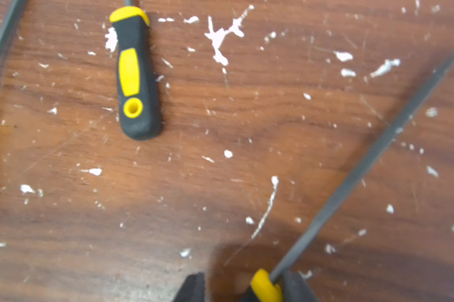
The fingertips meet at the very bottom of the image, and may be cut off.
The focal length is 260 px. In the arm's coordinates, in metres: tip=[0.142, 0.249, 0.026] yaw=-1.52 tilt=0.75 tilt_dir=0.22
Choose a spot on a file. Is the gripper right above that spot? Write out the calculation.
File: pixel (363, 167)
Going straight down, the gripper lands at: (232, 282)
Error right in the picture ≈ 0.055 m
Error up in the picture ≈ 0.044 m
Picture right, in the arm's axes = (cos(yaw), sin(yaw)) = (cos(-1.52), sin(-1.52)) = (0.051, -0.999)
Picture up, in the arm's axes = (-sin(yaw), cos(yaw)) = (0.999, 0.051)
Move = error right * picture right + error up * picture up = 0.055 * (0.051, -0.999) + 0.044 * (0.999, 0.051) = (0.047, -0.053) m
Goal = tip + move = (0.142, 0.249) + (0.047, -0.053) = (0.189, 0.196) m
Distance to move = sqrt(0.047^2 + (-0.053)^2) = 0.071 m
Lined up (within 0.02 m)? 0.071 >= 0.02, so no
